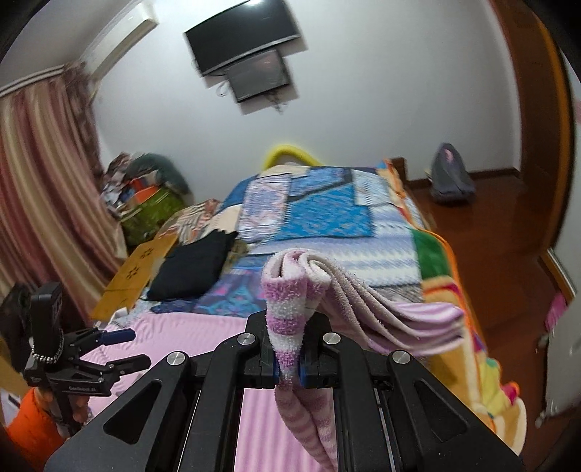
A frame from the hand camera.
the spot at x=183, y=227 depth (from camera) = 1.12 m
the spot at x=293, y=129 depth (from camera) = 1.43 m
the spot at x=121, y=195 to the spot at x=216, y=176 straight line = 0.92 m
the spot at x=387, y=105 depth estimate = 1.20 m
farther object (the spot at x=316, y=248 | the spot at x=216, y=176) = the spot at x=216, y=176
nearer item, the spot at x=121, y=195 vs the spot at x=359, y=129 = the spot at x=359, y=129
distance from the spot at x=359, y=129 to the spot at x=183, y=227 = 1.29 m
